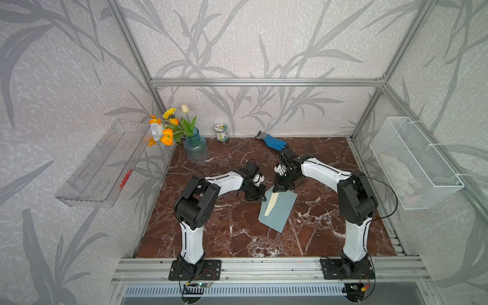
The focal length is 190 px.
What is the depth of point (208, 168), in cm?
107.6
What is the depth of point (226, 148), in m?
1.173
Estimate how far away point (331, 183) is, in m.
0.572
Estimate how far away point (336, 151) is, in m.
1.156
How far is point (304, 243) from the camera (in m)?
0.819
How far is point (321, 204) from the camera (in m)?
0.938
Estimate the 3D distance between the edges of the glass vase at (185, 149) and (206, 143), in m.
0.117
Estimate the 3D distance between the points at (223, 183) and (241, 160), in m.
0.522
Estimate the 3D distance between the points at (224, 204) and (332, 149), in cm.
73.0
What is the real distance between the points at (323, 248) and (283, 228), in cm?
18.5
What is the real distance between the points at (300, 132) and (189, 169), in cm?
74.1
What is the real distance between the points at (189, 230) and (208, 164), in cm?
58.1
